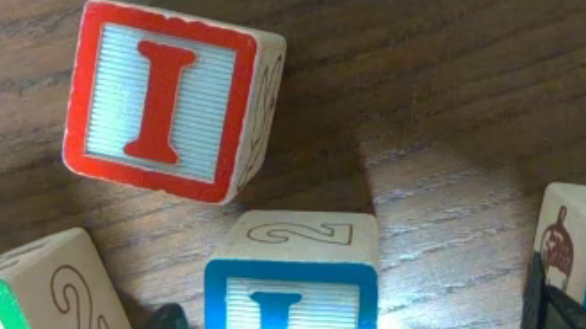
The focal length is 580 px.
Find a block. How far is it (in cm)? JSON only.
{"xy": [177, 77], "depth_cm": 9.5}
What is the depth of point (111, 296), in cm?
13.1
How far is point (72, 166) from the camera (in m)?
0.098
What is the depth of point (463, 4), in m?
0.121
